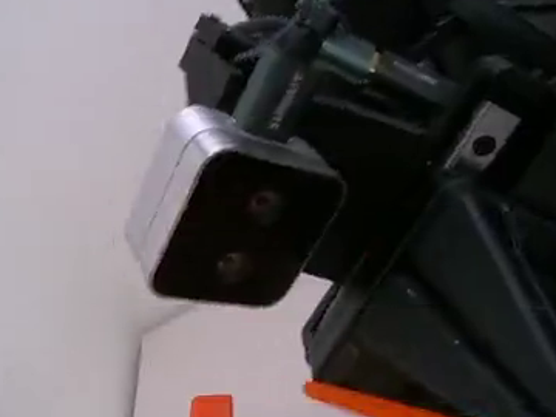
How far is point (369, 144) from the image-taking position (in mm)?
162

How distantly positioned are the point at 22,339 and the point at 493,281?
0.66 m

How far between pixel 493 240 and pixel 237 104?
67mm

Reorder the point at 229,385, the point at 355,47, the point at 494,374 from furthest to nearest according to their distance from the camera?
the point at 229,385, the point at 355,47, the point at 494,374

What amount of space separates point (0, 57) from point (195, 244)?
0.80 m

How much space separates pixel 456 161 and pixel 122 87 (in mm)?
760

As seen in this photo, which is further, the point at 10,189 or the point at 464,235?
the point at 10,189

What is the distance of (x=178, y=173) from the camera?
136 millimetres

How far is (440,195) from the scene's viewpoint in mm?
148

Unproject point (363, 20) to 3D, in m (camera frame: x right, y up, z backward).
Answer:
(0.029, 0.064, -0.216)

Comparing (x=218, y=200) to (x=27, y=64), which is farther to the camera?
(x=27, y=64)

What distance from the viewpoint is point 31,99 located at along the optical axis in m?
0.84

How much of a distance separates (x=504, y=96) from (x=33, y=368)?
64.7cm

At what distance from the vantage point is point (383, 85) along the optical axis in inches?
7.65

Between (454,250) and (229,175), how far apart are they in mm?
54

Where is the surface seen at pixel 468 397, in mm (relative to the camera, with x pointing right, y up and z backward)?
(41, -41, -129)

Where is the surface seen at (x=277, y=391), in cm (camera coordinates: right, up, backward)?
(-0.1, -21.8, -70.5)

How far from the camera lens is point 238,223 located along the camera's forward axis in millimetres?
140

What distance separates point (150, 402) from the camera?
810mm

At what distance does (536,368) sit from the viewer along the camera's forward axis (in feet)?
0.39

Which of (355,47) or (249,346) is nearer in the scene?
(355,47)

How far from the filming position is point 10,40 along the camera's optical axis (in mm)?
811

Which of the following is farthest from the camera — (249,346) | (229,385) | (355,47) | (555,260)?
(249,346)
